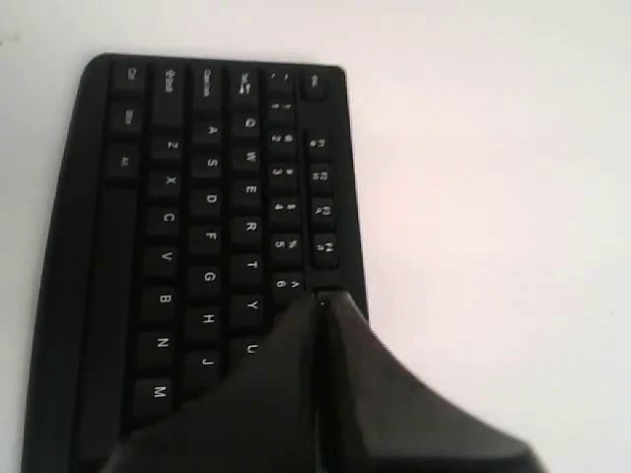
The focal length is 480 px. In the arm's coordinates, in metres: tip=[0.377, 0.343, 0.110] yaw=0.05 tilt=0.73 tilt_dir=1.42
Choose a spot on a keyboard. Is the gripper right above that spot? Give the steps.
Keyboard: at (207, 204)
Spot straight below the gripper: (268, 374)
Error right in the image: about -0.034 m
Error up in the image: about 0.076 m
Image right, in the arm's axes = (cos(yaw), sin(yaw)) = (cos(0.05), sin(0.05)) = (0.999, 0.050)
Image up, in the arm's axes = (-sin(yaw), cos(yaw)) = (-0.050, 0.999)
Move = error right * image right + error up * image up = -0.034 * (0.999, 0.050) + 0.076 * (-0.050, 0.999) = (-0.038, 0.074) m
Target = tip + move = (0.377, 0.343) + (-0.038, 0.074) = (0.339, 0.417) m
Length of the move = sqrt((-0.038)^2 + 0.074^2) = 0.083 m
Lined up (within 0.02 m)? 0.083 >= 0.02, so no
